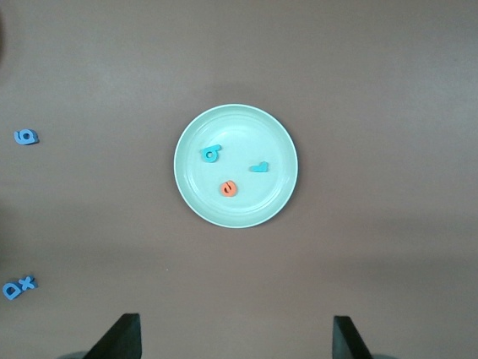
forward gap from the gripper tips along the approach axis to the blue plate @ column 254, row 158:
388 millimeters
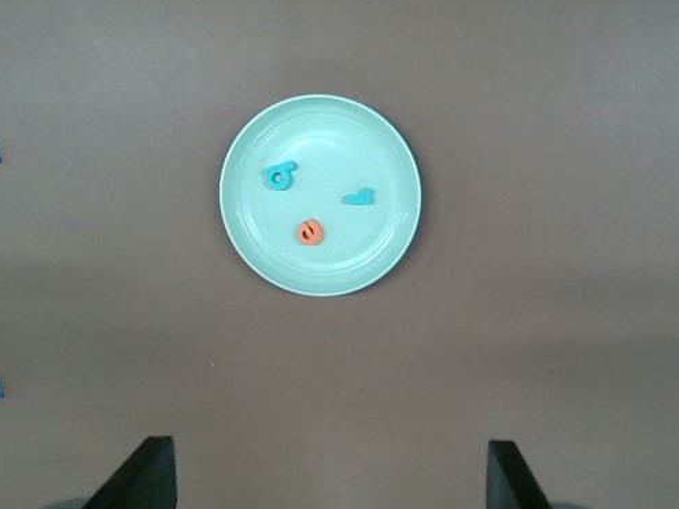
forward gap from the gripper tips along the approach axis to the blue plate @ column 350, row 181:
387 millimeters
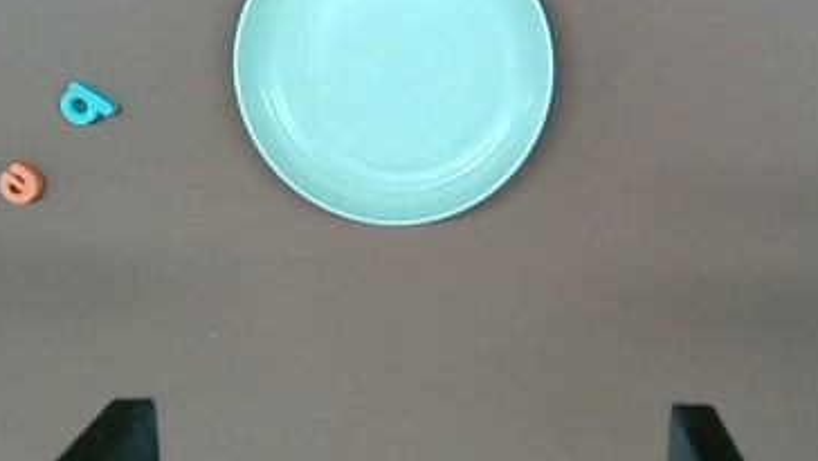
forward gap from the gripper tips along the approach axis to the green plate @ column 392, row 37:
404 millimeters
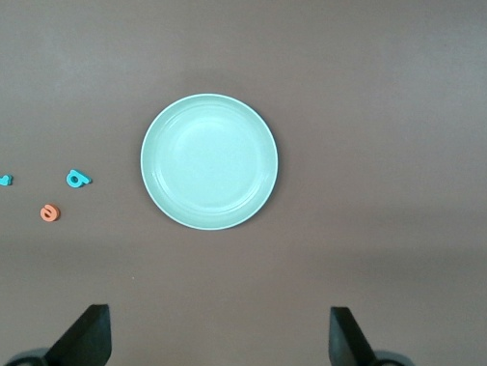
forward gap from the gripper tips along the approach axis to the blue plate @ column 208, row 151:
404 millimeters
